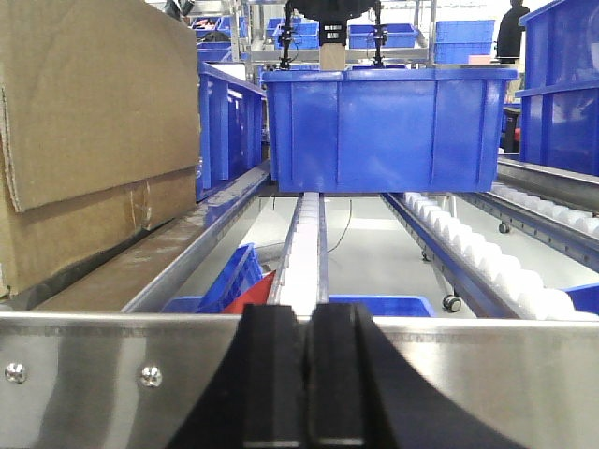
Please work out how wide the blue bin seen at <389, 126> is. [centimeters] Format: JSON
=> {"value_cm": 17.6}
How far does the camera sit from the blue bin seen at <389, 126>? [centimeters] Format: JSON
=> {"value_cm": 66.3}
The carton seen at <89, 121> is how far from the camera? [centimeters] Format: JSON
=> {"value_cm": 30.8}
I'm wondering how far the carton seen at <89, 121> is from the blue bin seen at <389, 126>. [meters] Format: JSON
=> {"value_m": 0.449}
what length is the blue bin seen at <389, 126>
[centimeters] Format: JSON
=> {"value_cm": 33.0}
